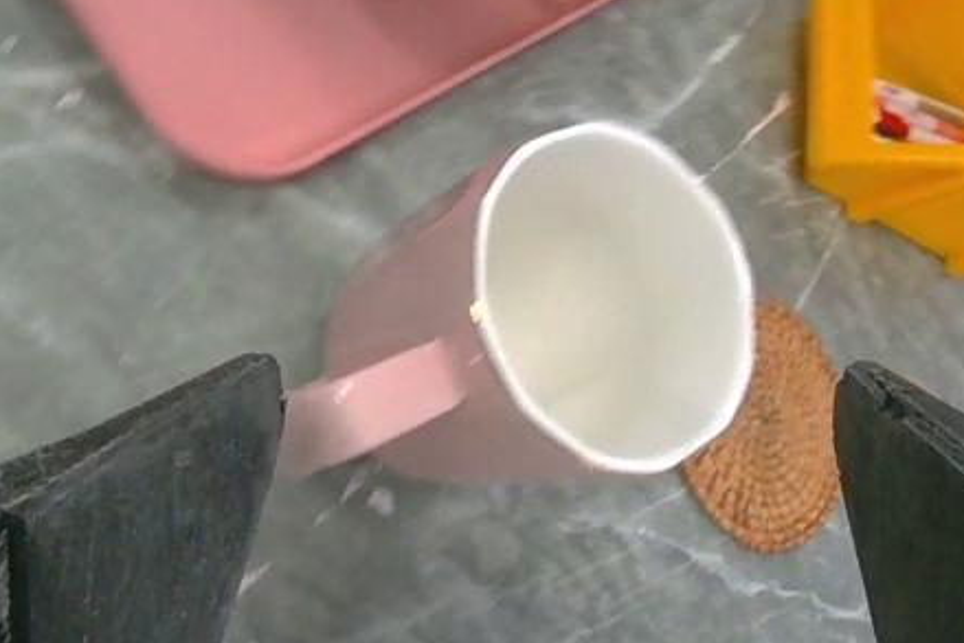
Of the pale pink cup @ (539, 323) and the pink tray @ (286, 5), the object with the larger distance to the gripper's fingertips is the pink tray.
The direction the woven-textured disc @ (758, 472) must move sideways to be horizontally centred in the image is left.
